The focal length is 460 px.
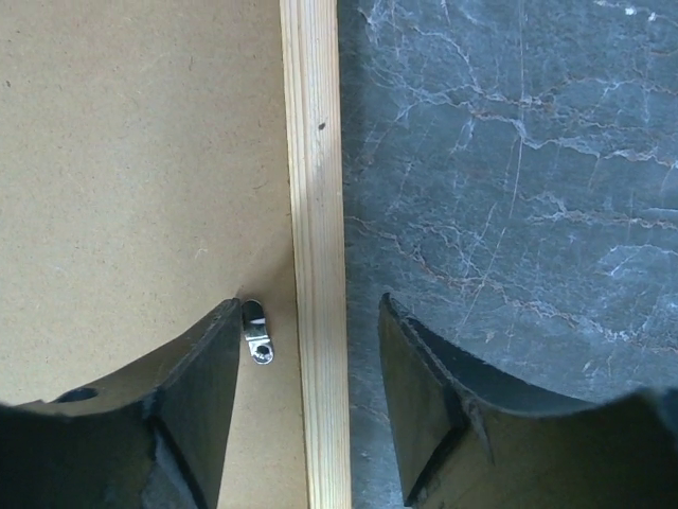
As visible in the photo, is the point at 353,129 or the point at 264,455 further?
the point at 264,455

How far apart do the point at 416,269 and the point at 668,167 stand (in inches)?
3.47

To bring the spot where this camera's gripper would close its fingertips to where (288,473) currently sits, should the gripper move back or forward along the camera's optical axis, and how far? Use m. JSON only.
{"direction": "forward", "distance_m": 0.026}

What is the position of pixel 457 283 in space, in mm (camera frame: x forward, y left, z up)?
(163, -41, -10)

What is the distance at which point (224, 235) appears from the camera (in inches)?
5.85

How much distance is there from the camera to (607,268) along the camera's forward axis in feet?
0.538

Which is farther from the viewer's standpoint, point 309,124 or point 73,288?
point 73,288

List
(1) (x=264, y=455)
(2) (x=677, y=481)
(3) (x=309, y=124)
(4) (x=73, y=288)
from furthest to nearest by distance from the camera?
(1) (x=264, y=455) → (4) (x=73, y=288) → (3) (x=309, y=124) → (2) (x=677, y=481)

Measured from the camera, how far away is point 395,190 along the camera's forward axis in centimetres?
15.4

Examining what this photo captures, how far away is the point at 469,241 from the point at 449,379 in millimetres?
85

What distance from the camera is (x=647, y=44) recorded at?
0.475ft

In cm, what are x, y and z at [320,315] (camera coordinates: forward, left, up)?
(15.2, 0.6, -2.0)

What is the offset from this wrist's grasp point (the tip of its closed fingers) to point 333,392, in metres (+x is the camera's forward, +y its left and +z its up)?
(0.014, -0.008, -0.032)

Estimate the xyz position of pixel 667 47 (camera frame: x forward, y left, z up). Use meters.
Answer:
(0.145, -0.101, 0.064)

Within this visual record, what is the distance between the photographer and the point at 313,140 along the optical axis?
0.434 ft

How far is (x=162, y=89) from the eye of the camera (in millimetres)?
136

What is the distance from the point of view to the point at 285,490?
17.8 cm

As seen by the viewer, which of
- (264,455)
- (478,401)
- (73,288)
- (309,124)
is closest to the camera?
(478,401)

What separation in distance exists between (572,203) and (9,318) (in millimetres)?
200

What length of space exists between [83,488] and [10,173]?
0.132m

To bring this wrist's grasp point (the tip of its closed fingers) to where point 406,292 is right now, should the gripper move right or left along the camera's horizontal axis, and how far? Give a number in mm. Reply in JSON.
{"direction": "right", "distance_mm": 33}

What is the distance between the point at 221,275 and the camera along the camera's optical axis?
0.152m

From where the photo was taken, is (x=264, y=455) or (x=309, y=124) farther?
(x=264, y=455)

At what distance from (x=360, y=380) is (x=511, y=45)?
124 mm

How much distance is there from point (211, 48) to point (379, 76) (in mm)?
52

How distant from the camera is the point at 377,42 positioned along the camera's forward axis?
0.141 m

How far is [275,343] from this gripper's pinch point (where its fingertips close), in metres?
0.019
